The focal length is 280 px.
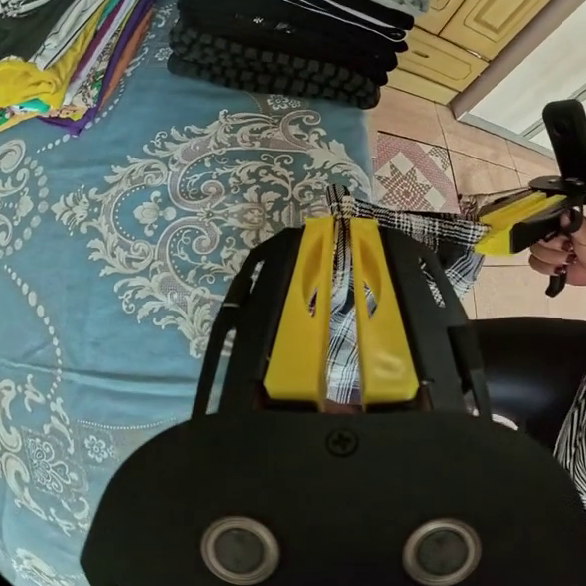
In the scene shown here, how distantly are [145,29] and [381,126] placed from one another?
136.0 cm

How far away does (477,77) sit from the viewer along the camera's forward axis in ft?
4.029

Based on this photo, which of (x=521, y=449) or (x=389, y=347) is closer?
(x=521, y=449)

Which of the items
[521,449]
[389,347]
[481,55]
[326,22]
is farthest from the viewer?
[481,55]

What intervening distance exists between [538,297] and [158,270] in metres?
2.029

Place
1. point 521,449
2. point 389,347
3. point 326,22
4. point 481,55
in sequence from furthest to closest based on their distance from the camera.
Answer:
1. point 481,55
2. point 326,22
3. point 389,347
4. point 521,449

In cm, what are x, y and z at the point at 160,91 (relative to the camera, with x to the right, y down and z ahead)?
(-29.2, -38.4, 45.1)

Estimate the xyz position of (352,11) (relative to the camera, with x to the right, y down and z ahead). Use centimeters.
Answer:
(8.4, -49.2, 32.8)

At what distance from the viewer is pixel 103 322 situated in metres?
0.396

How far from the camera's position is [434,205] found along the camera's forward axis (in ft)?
4.386

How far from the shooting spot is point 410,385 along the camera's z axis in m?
0.066

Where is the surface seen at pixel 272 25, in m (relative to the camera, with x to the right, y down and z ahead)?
(-0.062, -0.471, 0.363)

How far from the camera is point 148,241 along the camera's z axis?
423mm

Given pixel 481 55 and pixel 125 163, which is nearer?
pixel 125 163

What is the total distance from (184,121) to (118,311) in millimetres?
354

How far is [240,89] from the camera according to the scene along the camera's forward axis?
1.572 feet

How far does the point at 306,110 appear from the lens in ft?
1.636

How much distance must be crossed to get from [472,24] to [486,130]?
980mm

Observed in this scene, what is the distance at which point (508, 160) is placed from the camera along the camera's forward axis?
1613 millimetres

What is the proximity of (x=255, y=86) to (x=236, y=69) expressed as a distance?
54 mm

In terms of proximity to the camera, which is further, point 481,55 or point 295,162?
point 481,55

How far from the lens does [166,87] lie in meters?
0.455

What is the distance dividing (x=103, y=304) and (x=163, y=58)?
0.526 m
